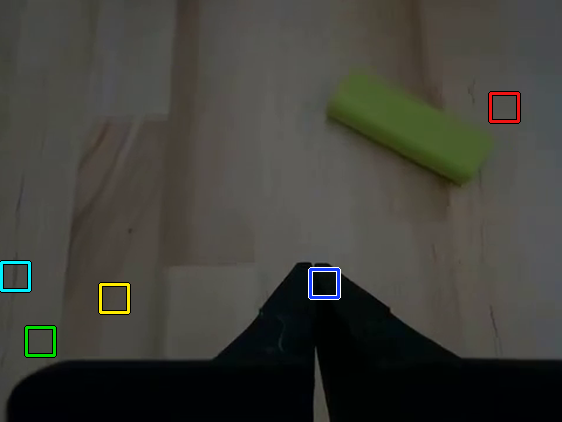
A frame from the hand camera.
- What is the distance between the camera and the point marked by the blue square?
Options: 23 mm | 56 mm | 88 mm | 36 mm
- 88 mm
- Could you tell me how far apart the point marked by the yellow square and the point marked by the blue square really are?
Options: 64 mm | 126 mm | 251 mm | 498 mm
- 126 mm
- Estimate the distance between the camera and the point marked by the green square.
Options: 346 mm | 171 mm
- 171 mm
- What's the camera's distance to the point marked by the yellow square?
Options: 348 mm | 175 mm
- 175 mm
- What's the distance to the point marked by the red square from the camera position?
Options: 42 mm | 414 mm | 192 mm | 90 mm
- 192 mm
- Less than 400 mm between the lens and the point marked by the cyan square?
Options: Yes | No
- Yes
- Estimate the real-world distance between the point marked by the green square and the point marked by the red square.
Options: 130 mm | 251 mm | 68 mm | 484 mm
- 251 mm
